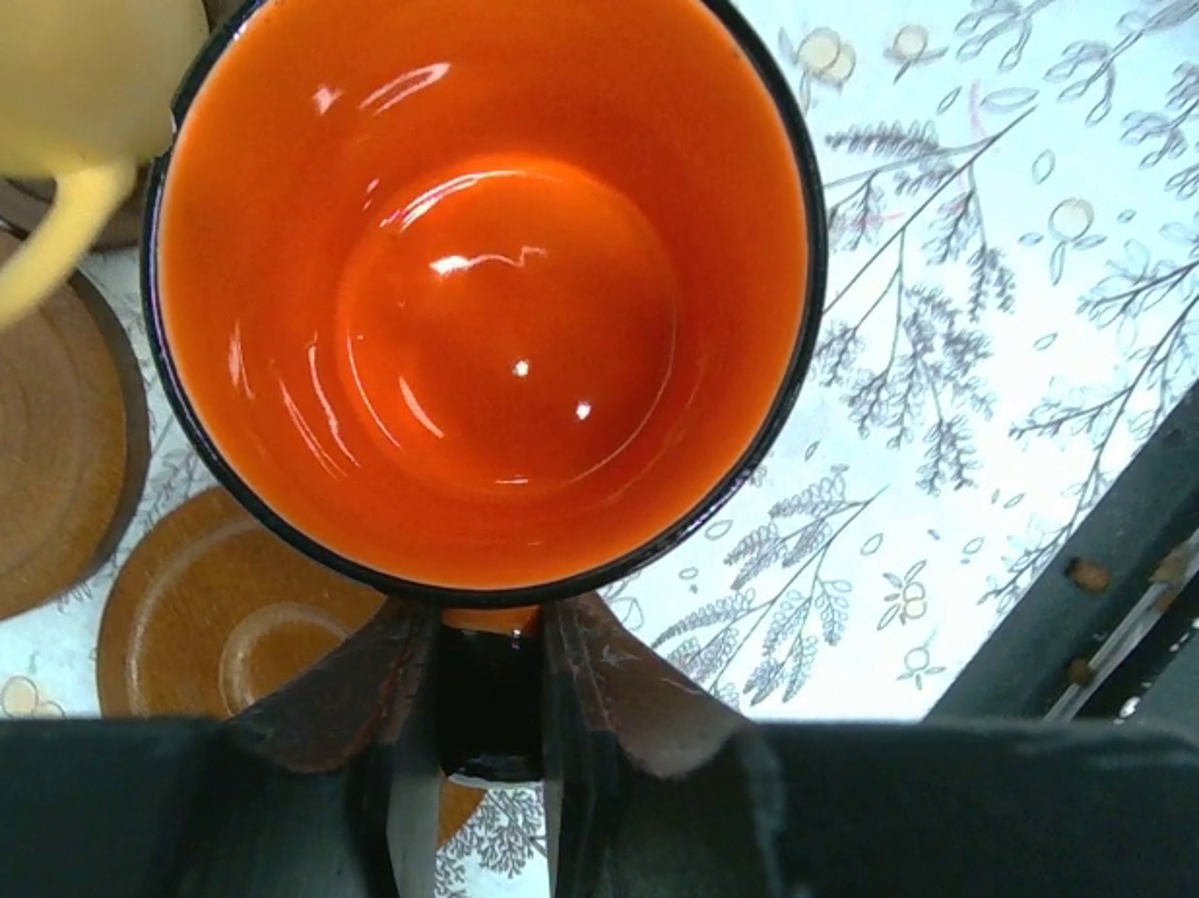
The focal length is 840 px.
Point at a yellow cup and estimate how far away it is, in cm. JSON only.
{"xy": [18, 88], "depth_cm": 14.0}
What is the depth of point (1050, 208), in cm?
19.0
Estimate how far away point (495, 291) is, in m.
0.135
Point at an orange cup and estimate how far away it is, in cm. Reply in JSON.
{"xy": [486, 241], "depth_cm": 13.5}
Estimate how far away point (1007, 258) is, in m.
0.192
